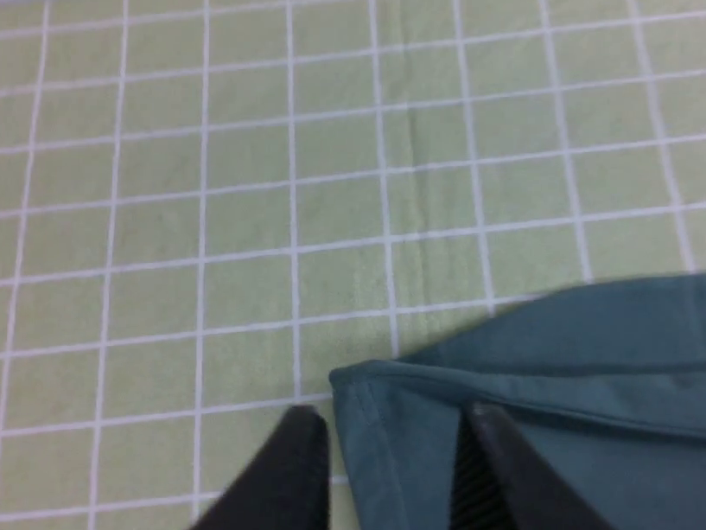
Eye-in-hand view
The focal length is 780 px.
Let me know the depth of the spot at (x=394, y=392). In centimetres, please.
35.6

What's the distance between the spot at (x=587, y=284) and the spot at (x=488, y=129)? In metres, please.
0.098

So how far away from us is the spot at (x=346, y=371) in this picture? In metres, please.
0.363

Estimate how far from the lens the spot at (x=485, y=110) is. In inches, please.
16.1

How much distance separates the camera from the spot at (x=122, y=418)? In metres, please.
0.369

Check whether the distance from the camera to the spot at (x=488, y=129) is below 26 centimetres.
No

